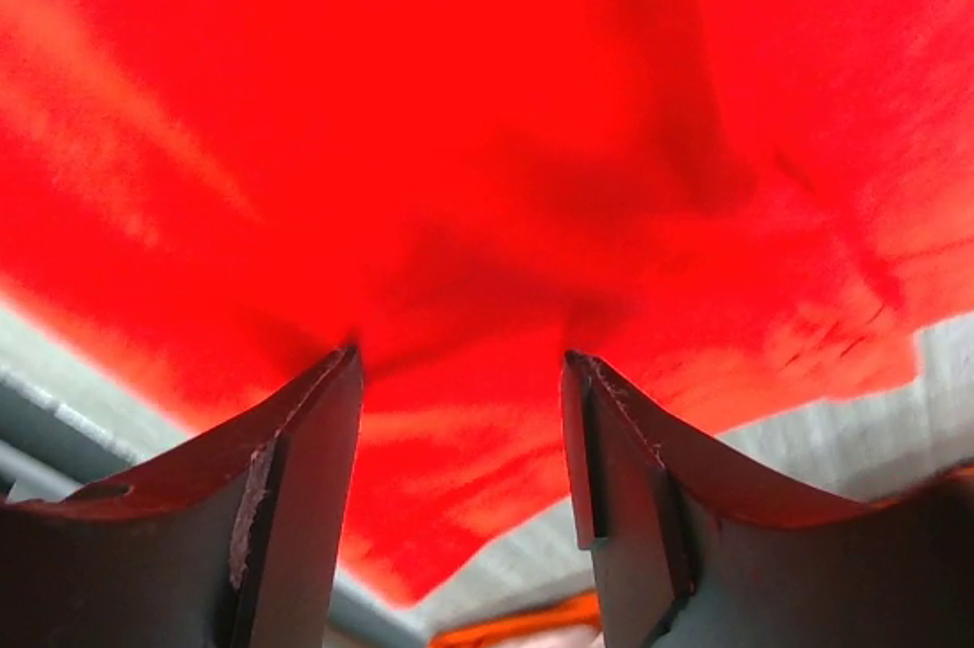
(1) Horizontal position check: is the red cloth located at [688, 118] right or left of the small orange cloth located at [454, 647] in the image?
Solution: right
(2) Relative to the red cloth located at [688, 118], is the small orange cloth located at [454, 647] farther from or closer to the camera?
Solution: farther
(3) Quick one: in the image, is the red cloth located at [688, 118] down or up from the small orange cloth located at [454, 647]?
Solution: up
